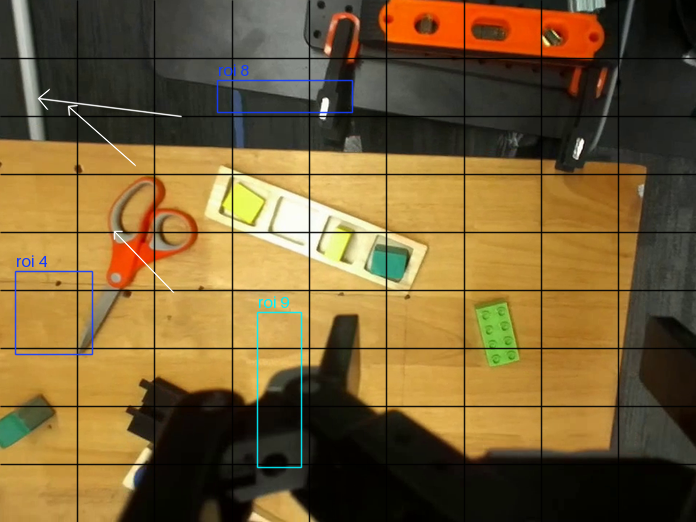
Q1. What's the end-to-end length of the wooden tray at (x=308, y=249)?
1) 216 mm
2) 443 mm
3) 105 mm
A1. 1

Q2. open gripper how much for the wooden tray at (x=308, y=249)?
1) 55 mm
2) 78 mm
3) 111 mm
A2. 1

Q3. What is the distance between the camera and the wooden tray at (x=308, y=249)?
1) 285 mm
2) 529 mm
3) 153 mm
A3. 2

